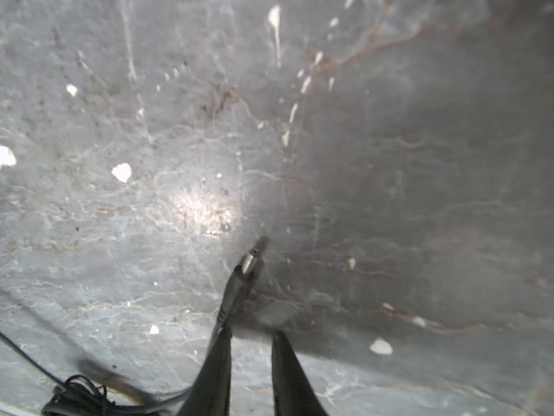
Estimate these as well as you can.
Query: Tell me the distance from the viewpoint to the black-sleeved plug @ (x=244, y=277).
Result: approximately 8.6 centimeters
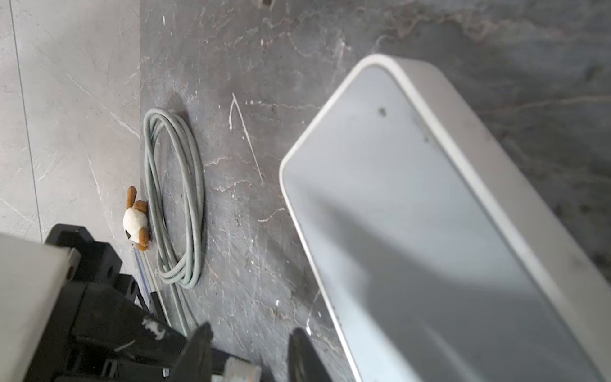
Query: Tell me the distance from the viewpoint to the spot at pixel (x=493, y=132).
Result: approximately 9.5 centimeters
